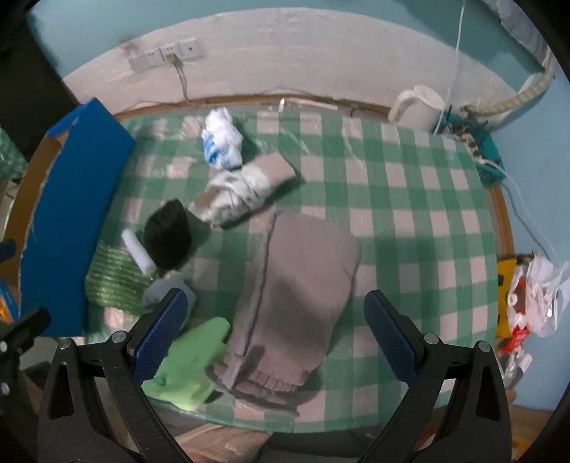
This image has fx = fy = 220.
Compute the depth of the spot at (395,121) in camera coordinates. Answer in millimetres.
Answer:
597 millimetres
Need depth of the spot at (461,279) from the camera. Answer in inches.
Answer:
8.2 inches
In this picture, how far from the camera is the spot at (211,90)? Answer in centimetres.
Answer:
76.1 centimetres
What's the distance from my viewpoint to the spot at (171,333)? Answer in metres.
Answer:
0.084 metres
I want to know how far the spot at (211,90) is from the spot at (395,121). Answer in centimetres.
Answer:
73.0 centimetres
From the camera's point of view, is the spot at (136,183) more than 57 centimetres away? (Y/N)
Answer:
N
